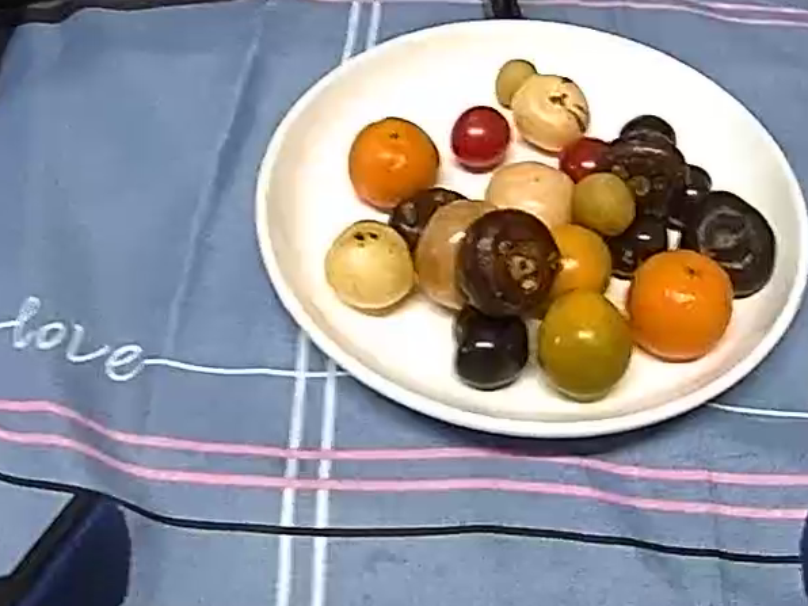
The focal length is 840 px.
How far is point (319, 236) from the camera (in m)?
0.38
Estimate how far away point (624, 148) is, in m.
0.37
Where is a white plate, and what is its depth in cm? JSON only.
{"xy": [435, 73], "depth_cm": 44.6}
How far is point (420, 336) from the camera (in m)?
0.36
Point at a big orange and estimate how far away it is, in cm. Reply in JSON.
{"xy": [677, 294], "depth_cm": 33.0}
